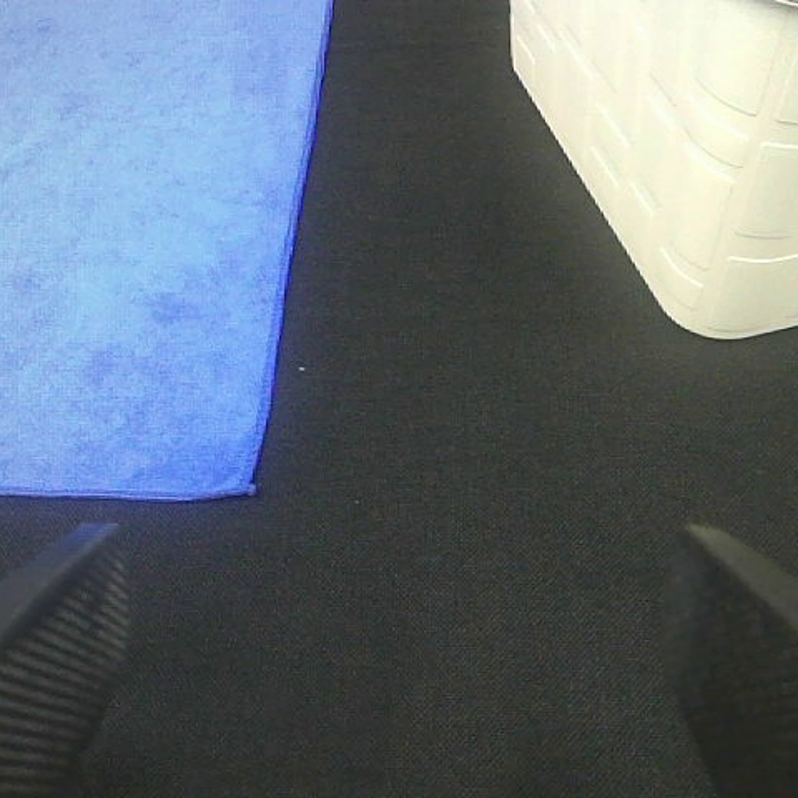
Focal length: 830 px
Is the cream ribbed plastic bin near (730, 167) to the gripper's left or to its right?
right

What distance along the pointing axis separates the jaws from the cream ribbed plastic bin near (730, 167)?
roughly 23.1 centimeters

